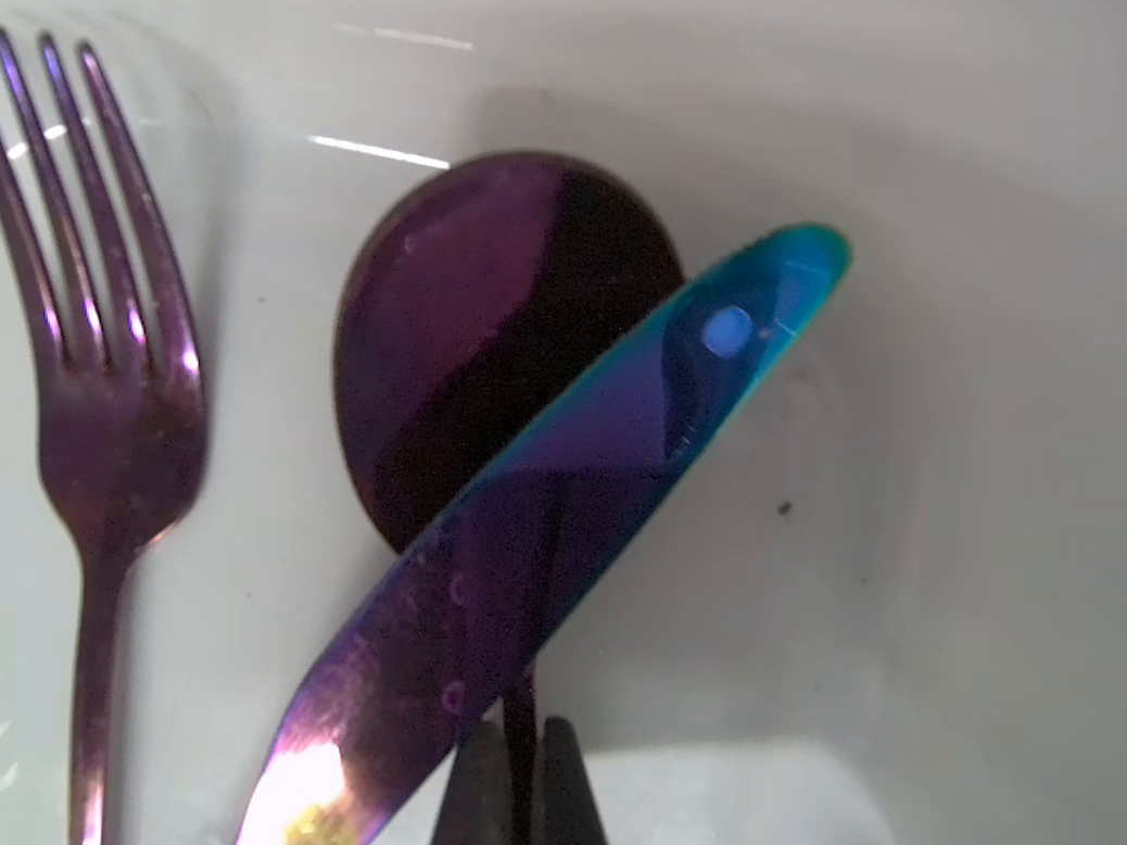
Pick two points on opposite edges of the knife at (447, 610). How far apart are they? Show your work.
Real size ≈ 1.9 cm
Edges: (394, 563), (519, 674)
Apparent size = √((519 - 394)² + (674 - 563)²) = 167 px
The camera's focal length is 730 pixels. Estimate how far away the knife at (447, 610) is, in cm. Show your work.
Distance = focal length · real size / apparent size = 730 · 1.9 / 167 = 8.3 cm
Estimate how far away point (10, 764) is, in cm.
10.5
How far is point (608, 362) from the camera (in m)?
0.08
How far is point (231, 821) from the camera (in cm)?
10.6
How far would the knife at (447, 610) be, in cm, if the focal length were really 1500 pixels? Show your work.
Distance = focal length · real size / apparent size = 1500 · 1.9 / 167 = 17.1 cm
